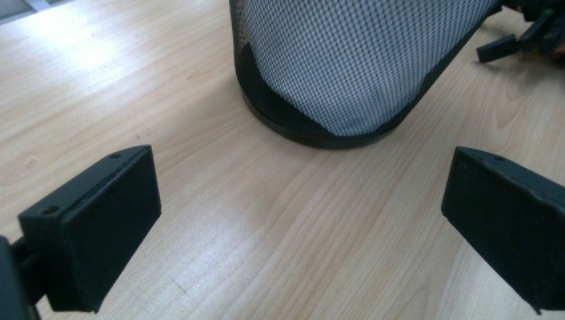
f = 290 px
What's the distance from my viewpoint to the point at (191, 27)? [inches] 14.1 inches from the camera.
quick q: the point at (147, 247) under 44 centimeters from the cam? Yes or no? yes
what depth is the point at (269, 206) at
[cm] Depth: 23.7 centimeters.
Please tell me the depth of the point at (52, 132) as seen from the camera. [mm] It's roughly 257 millimeters from the lens.
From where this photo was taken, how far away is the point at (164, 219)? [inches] About 8.8 inches.
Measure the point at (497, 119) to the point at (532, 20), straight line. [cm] I get 17.1 centimeters.
